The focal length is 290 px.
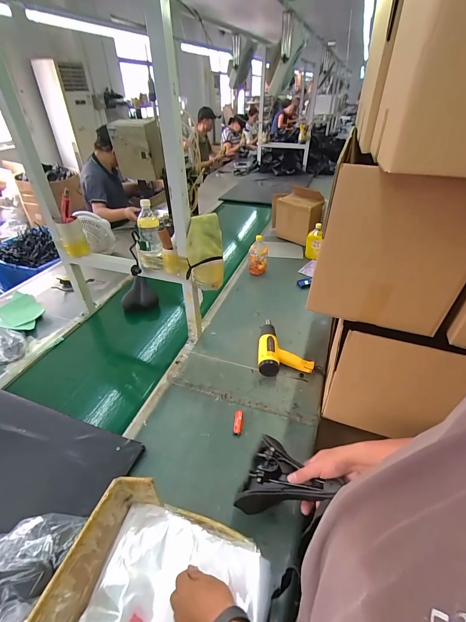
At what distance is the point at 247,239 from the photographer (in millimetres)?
2541

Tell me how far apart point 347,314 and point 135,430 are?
2.212 ft

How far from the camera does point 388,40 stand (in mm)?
578

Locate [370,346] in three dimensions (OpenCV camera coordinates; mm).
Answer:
(330, 86, 690)

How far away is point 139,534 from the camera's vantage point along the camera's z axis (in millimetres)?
572

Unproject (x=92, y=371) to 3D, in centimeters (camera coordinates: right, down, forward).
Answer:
(-68.9, 29.7, 141.5)

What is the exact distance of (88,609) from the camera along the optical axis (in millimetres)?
501

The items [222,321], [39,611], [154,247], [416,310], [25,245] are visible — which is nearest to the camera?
[39,611]

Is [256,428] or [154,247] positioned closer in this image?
[256,428]

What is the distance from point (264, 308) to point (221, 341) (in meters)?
0.28

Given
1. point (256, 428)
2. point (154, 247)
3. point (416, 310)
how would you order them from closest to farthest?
point (416, 310), point (256, 428), point (154, 247)

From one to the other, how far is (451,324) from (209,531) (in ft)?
2.26

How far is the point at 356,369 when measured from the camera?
2.378 ft

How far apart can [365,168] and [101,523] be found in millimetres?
792

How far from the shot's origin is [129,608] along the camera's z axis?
0.50 m

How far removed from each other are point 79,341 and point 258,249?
0.99 meters

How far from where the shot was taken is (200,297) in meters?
1.14

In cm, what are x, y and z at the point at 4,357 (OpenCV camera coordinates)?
(-83.9, 17.1, 105.9)

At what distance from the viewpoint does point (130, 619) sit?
496mm

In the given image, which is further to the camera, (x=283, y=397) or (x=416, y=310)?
(x=283, y=397)

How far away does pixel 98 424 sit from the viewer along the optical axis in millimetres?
1359

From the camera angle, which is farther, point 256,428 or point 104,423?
point 104,423

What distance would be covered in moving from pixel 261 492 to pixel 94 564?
1.066 ft
